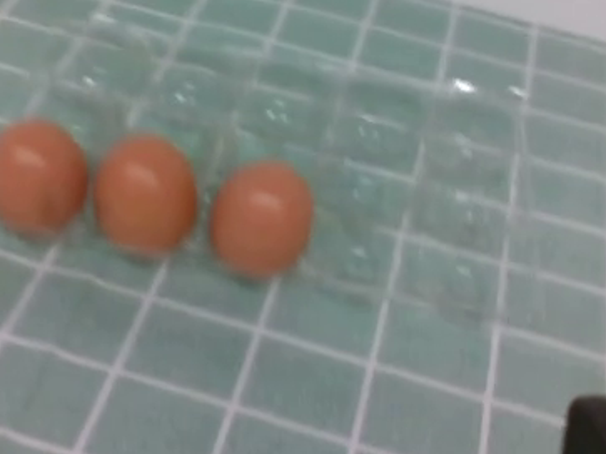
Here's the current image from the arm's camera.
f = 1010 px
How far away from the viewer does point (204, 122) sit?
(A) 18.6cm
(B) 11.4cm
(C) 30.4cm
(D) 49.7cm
(D)
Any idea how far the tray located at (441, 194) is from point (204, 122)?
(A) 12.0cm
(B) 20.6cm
(A)
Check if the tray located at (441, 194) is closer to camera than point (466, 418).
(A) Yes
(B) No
(B)
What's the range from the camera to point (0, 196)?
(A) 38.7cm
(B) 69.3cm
(A)
